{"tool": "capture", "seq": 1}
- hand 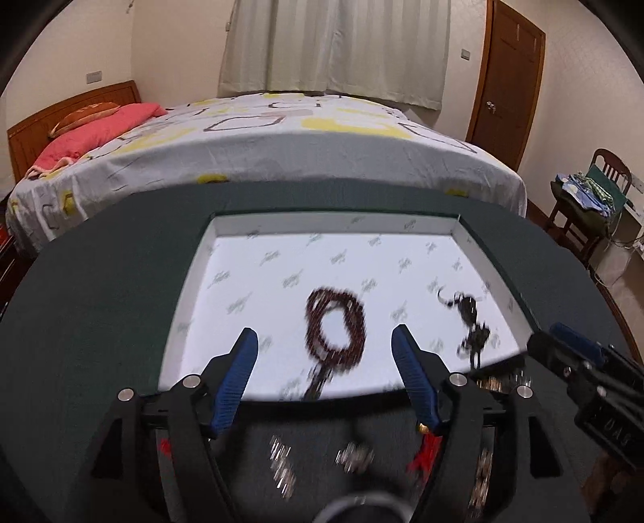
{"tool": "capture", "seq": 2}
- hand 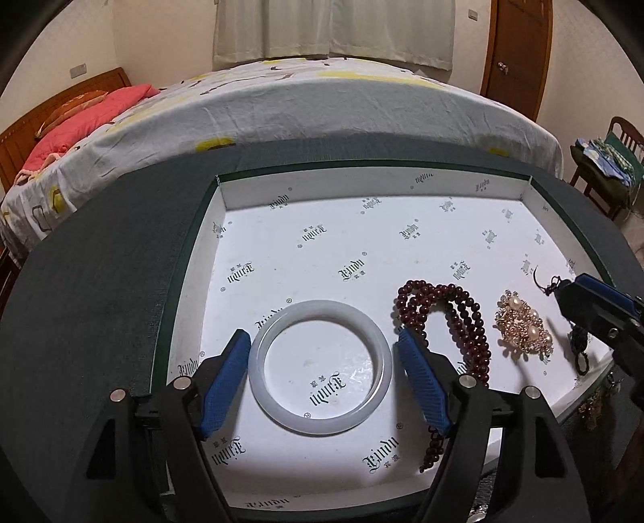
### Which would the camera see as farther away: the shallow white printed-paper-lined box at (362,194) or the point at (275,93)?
The point at (275,93)

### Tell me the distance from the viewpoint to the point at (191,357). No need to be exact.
Approximately 11 cm

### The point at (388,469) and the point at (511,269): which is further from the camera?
The point at (511,269)

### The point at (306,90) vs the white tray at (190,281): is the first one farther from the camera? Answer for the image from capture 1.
Yes

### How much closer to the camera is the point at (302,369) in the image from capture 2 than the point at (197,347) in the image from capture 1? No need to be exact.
6 cm

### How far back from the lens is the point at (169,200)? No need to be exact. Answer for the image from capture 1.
Approximately 39 cm

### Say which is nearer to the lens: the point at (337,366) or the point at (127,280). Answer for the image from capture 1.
The point at (337,366)

